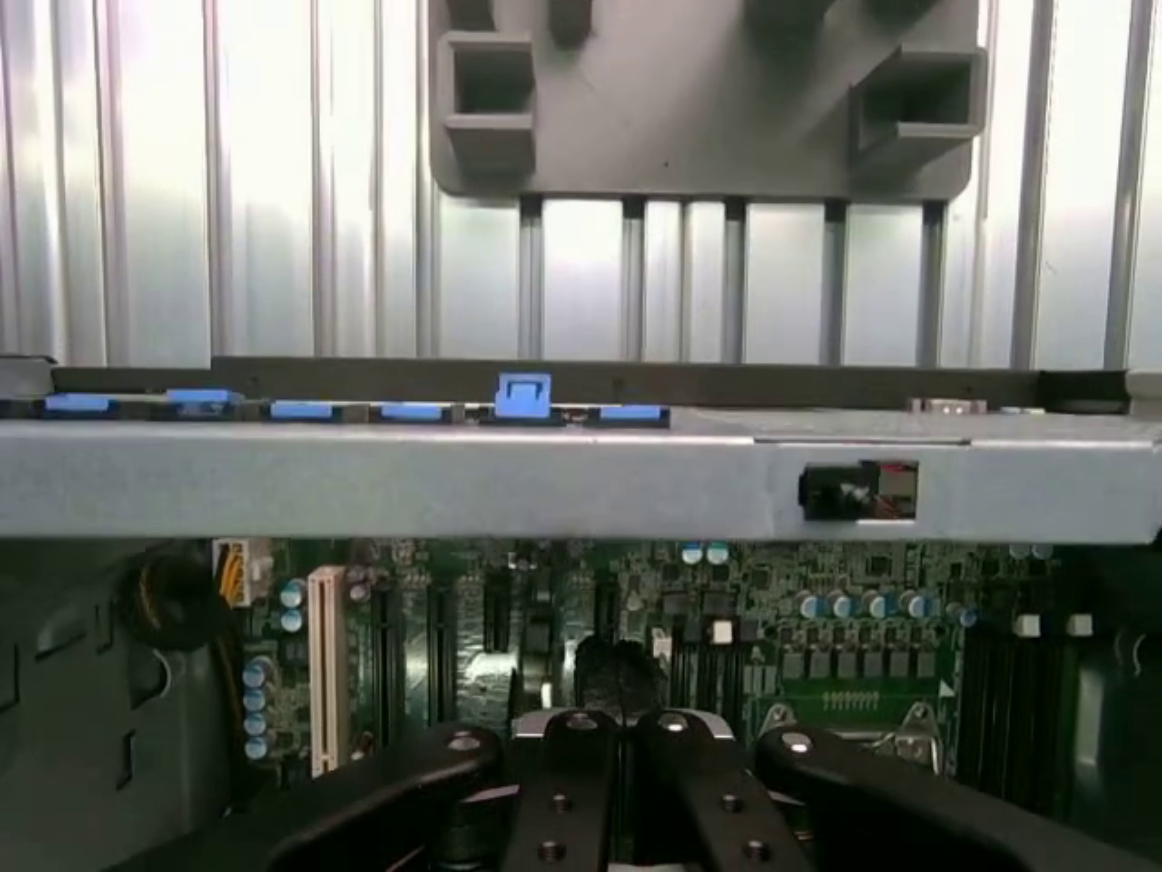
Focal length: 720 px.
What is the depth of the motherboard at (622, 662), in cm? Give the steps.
Real span ~ 27.3 cm
Endpoints: (247, 662), (963, 662)
Span in pixels = 963 - 247 = 716 px
Distance from the camera = focal length * real span / span in pixels = 720 * 27.3 / 716 = 27.5 cm
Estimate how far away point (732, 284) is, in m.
0.28
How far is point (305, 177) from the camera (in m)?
0.27
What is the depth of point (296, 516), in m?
0.11
